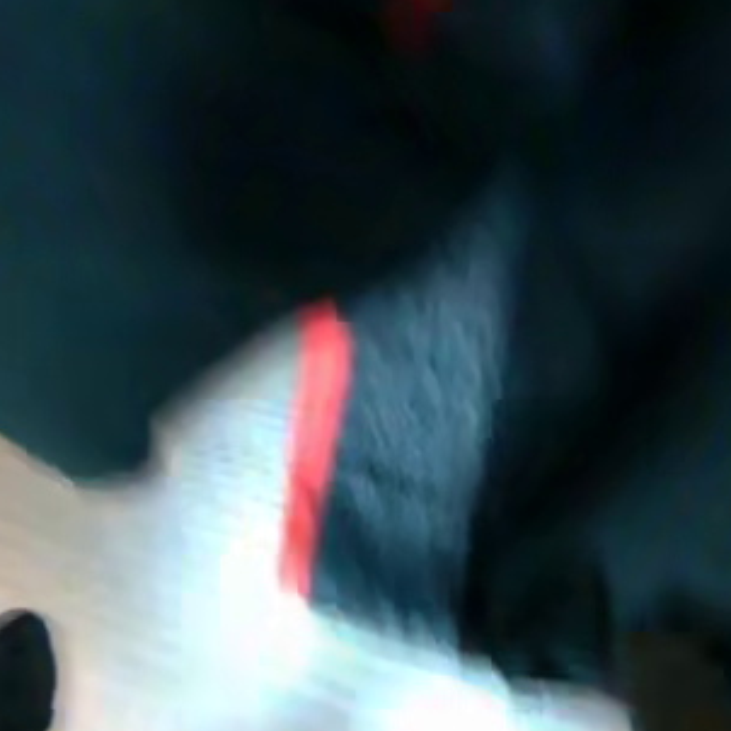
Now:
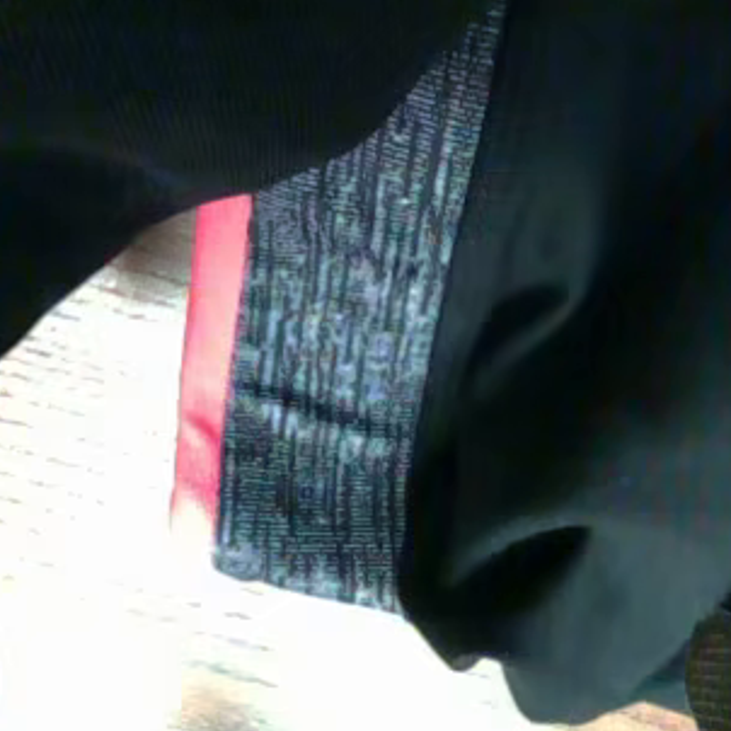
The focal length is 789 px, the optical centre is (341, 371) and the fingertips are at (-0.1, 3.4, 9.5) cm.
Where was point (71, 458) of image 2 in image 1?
[206, 524]
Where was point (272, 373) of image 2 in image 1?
[361, 459]
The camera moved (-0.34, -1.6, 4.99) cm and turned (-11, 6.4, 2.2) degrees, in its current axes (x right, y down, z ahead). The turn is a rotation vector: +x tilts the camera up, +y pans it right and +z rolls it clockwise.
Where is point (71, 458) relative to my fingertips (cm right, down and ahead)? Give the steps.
In image 1: (206, 524)
Lens distortion: small
Corrected for the turn = (206, 524) rotated by (11, -6.4, -2.2) degrees = (120, 379)
Shift in y = 379 - 458 = -79 px
Pixels from centre = 379 - 371 = 8 px
Depth = (focal length · move down - pixels from centre · move ahead) / shift = (789 · (-1.6) - 8 · 4.99) / (-79) = (-1262.4 - 39.92) / (-79) = -1302.32 / (-79) = 16.5 cm
Right of the camera = (x - centre x) · depth / focal length = (71 - 341) · 16.5 / 789 = -5.6 cm
Down from the camera = (y - centre y) · depth / focal length = (458 - 371) · 16.5 / 789 = 1.8 cm
From the fingertips = (right, down, depth) - fingertips = (-5.6, 1.8, 16.5) - (-0.1, 3.4, 9.5) = (-5.5, -1.6, 7.0) cm
Between the fingers? no
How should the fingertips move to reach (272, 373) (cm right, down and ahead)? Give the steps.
In image 1: (361, 459)
Lens distortion: small
Corrected for the turn = (361, 459) rotated by (11, -6.4, -2.2) degrees = (273, 308)
Shift in y = 308 - 373 = -65 px
Pixels from centre = 308 - 371 = -63 px
Depth = (focal length · move down - pixels from centre · move ahead) / shift = (789 · (-1.6) - (-63) · 4.99) / (-65) = (-1262.4 - (-314.37)) / (-65) = -948.03 / (-65) = 14.6 cm
Right of the camera = (x - centre x) · depth / focal length = (272 - 341) · 14.6 / 789 = -1.3 cm
Down from the camera = (y - centre y) · depth / focal length = (373 - 371) · 14.6 / 789 = 0.0 cm
From the fingertips = (right, down, depth) - fingertips = (-1.3, 0.0, 14.6) - (-0.1, 3.4, 9.5) = (-1.2, -3.4, 5.1) cm
Between the fingers? no
